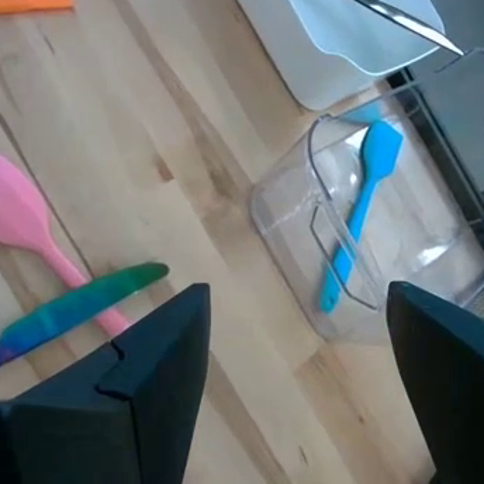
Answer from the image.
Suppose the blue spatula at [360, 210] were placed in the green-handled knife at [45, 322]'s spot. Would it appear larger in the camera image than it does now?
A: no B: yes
B
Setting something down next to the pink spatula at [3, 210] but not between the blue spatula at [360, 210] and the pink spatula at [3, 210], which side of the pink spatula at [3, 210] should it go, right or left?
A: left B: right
A
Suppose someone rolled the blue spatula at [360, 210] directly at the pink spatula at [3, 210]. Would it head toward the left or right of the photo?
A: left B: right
A
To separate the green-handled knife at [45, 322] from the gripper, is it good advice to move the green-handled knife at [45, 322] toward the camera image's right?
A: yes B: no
B
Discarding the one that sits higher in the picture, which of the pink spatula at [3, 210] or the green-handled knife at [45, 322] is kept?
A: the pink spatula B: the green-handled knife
B
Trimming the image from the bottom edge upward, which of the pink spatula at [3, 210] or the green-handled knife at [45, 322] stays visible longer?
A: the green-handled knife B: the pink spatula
B
